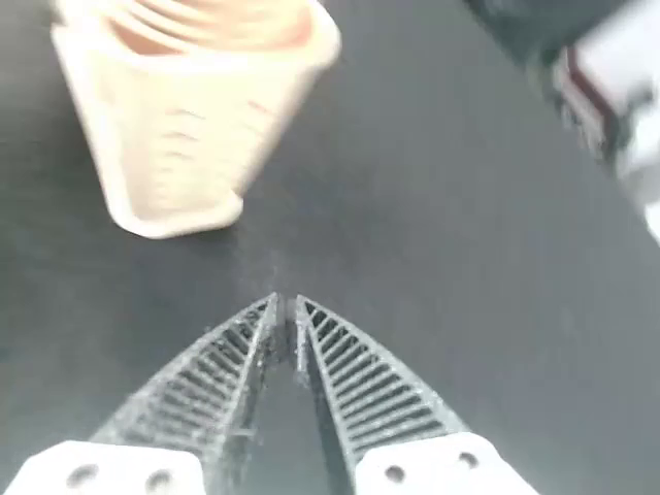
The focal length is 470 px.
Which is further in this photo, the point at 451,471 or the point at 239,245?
the point at 239,245

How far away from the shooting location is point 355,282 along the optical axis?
1.043ft

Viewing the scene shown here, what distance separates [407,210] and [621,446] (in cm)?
24.4

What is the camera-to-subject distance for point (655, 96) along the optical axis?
4.114 ft

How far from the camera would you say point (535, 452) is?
1.097 ft

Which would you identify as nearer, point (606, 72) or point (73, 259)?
point (73, 259)

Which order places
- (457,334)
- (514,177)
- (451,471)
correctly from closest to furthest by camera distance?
(451,471)
(457,334)
(514,177)

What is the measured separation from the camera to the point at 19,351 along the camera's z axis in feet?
0.778

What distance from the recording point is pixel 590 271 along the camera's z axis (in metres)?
0.393

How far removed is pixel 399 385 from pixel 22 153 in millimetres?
262

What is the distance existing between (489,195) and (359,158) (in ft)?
0.376

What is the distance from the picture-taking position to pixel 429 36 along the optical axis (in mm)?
402

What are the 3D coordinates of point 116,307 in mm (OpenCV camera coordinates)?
(-114, 37, 258)

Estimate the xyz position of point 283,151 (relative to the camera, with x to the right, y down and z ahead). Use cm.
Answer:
(-2.8, -6.2, 32.3)

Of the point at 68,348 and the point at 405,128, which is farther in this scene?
the point at 405,128

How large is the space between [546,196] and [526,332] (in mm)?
119

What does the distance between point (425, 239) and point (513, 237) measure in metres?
0.080

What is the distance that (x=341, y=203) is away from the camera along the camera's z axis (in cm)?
32.8

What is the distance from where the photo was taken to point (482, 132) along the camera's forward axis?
393mm

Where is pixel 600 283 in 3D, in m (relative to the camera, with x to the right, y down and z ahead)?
(0.231, 0.035, 0.394)

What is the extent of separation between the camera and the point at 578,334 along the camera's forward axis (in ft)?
1.223

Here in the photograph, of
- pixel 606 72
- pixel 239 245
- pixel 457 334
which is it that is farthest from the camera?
pixel 606 72

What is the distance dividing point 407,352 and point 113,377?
0.183 m
